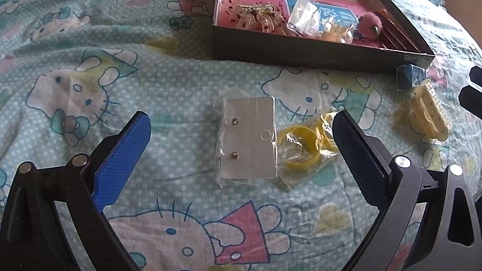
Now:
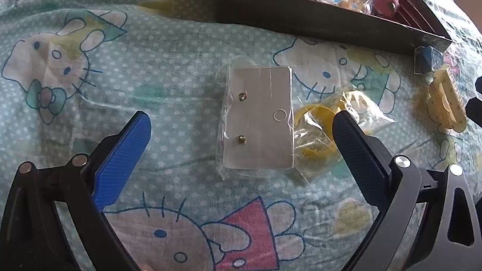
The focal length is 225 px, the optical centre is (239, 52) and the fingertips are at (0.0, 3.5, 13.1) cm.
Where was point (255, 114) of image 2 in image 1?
[245, 135]
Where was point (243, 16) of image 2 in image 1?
[235, 52]
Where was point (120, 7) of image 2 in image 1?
[129, 46]
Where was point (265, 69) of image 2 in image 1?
[252, 99]
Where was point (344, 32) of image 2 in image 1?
[327, 60]
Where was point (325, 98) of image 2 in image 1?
[306, 120]
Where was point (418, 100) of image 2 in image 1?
[399, 115]
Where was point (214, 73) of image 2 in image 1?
[212, 102]
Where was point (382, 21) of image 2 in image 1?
[362, 48]
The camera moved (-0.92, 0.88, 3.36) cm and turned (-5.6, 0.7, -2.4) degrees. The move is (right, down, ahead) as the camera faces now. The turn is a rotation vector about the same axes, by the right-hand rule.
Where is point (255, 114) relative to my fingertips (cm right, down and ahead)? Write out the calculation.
In image 1: (245, 135)
Lens distortion: small
Corrected for the turn = (245, 135) rotated by (5.6, -0.7, 2.4) degrees = (239, 111)
Disparity in x = 239 - 255 = -16 px
Pixels from centre = 239 - 239 = 0 px
Depth = (focal length · move right - pixels from centre · move ahead) / disparity = (225 · (-0.92) - 0 · 3.36) / (-16) = (-207 - 0) / (-16) = -207 / (-16) = 12.9 cm
Right of the camera = (x - centre x) · depth / focal length = (255 - 239) · 12.9 / 225 = 0.9 cm
Down from the camera = (y - centre y) · depth / focal length = (114 - 52) · 12.9 / 225 = 3.6 cm
Offset = (right, down, depth) - fingertips = (0.9, 3.6, 12.9) - (0.0, 3.5, 13.1) = (0.9, 0.1, -0.2) cm
Between the fingers? yes
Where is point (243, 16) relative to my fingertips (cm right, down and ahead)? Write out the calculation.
In image 1: (235, 52)
Lens distortion: small
Corrected for the turn = (235, 52) rotated by (5.6, -0.7, 2.4) degrees = (233, 30)
Disparity in y = 30 - 16 = 14 px
Pixels from centre = 30 - 52 = -22 px
Depth = (focal length · move down - pixels from centre · move ahead) / disparity = (225 · 0.88 - (-22) · 3.36) / 14 = (198 - (-73.92)) / 14 = 271.92 / 14 = 19.4 cm
Right of the camera = (x - centre x) · depth / focal length = (243 - 239) · 19.4 / 225 = 0.3 cm
Down from the camera = (y - centre y) · depth / focal length = (16 - 52) · 19.4 / 225 = -3.1 cm
Offset = (right, down, depth) - fingertips = (0.3, -3.1, 19.4) - (0.0, 3.5, 13.1) = (0.3, -6.6, 6.3) cm
Between the fingers? no
